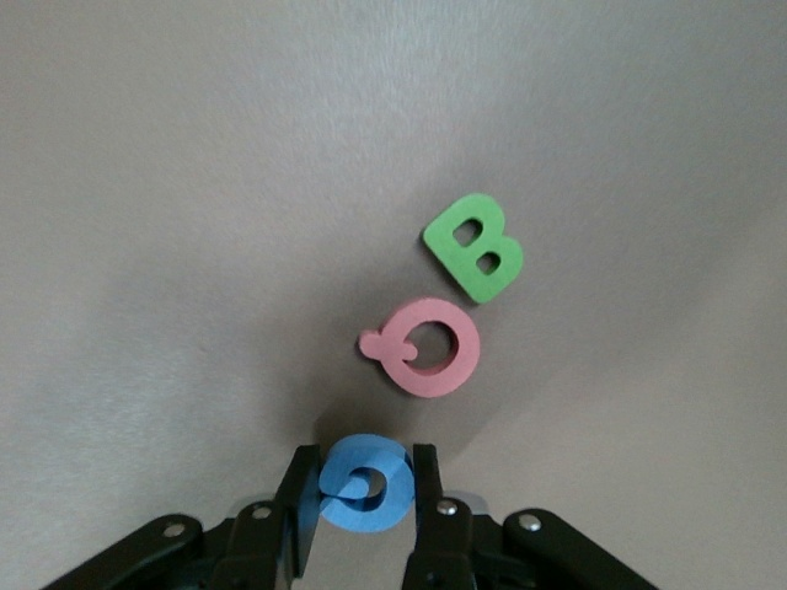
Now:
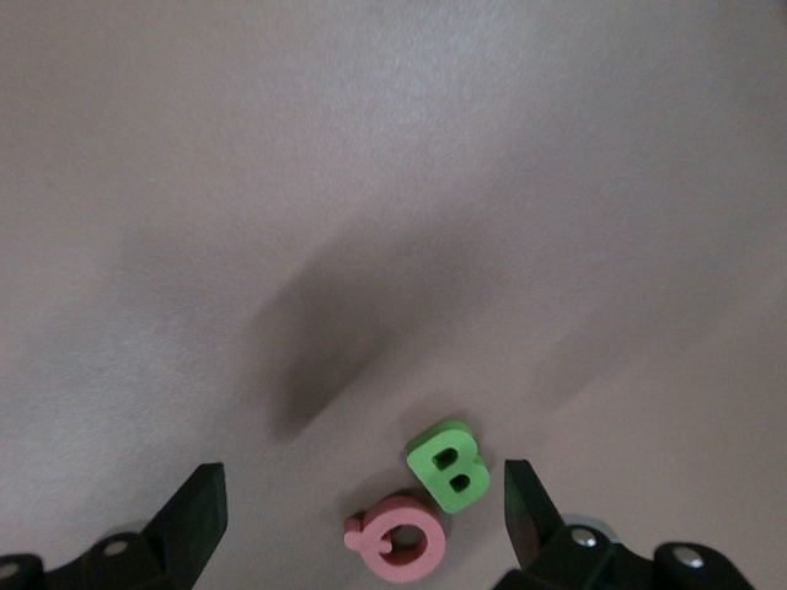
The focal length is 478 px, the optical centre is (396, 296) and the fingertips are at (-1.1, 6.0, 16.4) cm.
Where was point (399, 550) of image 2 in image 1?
[426, 362]
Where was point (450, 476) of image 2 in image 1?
[476, 254]
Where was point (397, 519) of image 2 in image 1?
[420, 314]
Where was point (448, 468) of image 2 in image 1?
[473, 245]
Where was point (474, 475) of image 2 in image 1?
[504, 251]
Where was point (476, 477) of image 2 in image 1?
[507, 254]
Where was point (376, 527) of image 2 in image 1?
[397, 326]
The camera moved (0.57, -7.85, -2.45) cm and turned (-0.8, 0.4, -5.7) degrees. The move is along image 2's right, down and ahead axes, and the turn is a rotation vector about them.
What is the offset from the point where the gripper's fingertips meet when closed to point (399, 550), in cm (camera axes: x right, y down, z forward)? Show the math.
Match in image 1: (426, 362)
Lens distortion: small
Without the rotation = (426, 362) rotated by (0.8, -0.4, 5.7) degrees = (416, 358)
Parallax in y = 358 − 550 = -192 px
Pixels from centre = 358 − 296 = 62 px
Depth = (focal length × move down − pixels from centre × move ahead) / parallax = (478 × (-7.85) − 62 × (-2.45)) / (-192) = (-3752.3 − (-151.9)) / (-192) = -3600.4 / (-192) = 18.8 cm
Right of the camera = (x − centre x) × depth / focal length = (399 − 396) × 18.8 / 478 = 0.1 cm
Down from the camera = (y − centre y) × depth / focal length = (550 − 296) × 18.8 / 478 = 10.0 cm
From the fingertips = (right, down, depth) − fingertips = (0.1, 10.0, 18.8) − (-1.1, 6.0, 16.4) = (1.2, 4.0, 2.4) cm
Between the fingers? no
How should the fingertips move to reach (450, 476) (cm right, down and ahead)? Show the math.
Match in image 1: (476, 254)
Lens distortion: small
Without the rotation = (476, 254) rotated by (0.8, -0.4, 5.7) degrees = (477, 255)
Parallax in y = 255 − 476 = -221 px
Pixels from centre = 255 − 296 = -41 px
Depth = (focal length × move down − pixels from centre × move ahead) / parallax = (478 × (-7.85) − (-41) × (-2.45)) / (-221) = (-3752.3 − 100.45) / (-221) = -3852.75 / (-221) = 17.4 cm
Right of the camera = (x − centre x) × depth / focal length = (450 − 396) × 17.4 / 478 = 2.0 cm
Down from the camera = (y − centre y) × depth / focal length = (476 − 296) × 17.4 / 478 = 6.6 cm
From the fingertips = (right, down, depth) − fingertips = (2.0, 6.6, 17.4) − (-1.1, 6.0, 16.4) = (3.1, 0.6, 1.0) cm
Between the fingers? maybe
